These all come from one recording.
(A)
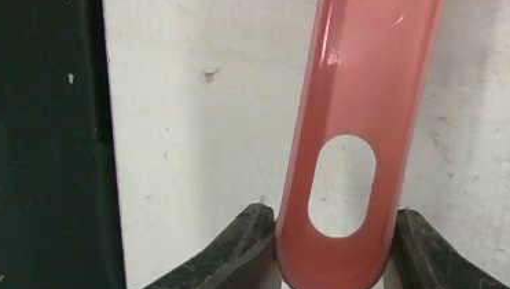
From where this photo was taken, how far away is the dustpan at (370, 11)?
0.122 m

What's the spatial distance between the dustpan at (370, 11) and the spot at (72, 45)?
0.131 m

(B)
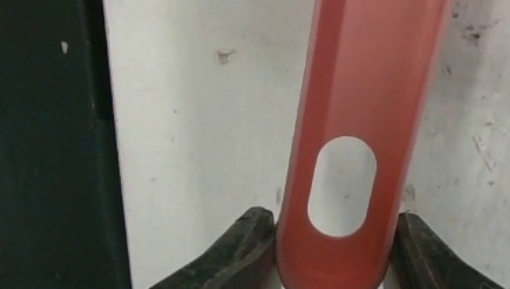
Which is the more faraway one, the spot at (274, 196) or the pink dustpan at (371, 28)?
The spot at (274, 196)

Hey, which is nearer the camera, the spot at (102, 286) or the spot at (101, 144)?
The spot at (101, 144)

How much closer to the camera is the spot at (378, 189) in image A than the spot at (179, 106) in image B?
0.066 m

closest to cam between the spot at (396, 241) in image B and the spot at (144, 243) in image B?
The spot at (396, 241) in image B

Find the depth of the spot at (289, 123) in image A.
0.205 m

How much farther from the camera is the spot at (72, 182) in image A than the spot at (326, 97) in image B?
0.114 m

